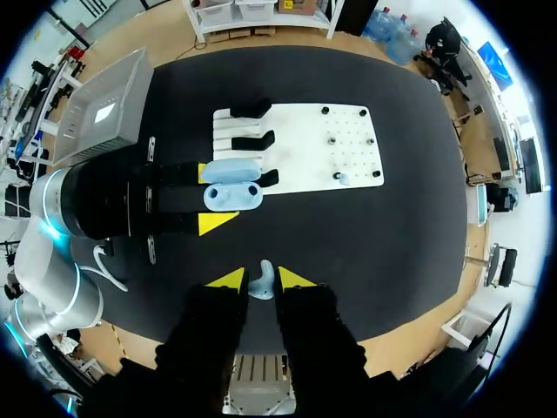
Let me check the distance from the open case located at <233, 185> to the white board located at <300, 152>. Tell me briefly. Answer: roughly 0.174 metres
The small light blue earbud located at <262, 284> and the white board located at <300, 152>: which is further from the camera? Tell me briefly. Answer: The white board sits farther back.
Of the two, the open case located at <233, 185> and pixel <267, 61>, which one is farther back? Tell me briefly. Answer: I think pixel <267, 61>.
Tell me which of pixel <234, 197> and pixel <176, 81> is more distant from the lens. Tell me briefly. Answer: The farther one is pixel <176, 81>.
How far is the small light blue earbud located at <262, 284> to pixel <267, 61>? Tell me briefly. Answer: I get 0.401 metres.
camera to pixel <222, 83> distance pls
Tell me briefly. Answer: Depth: 0.302 metres.
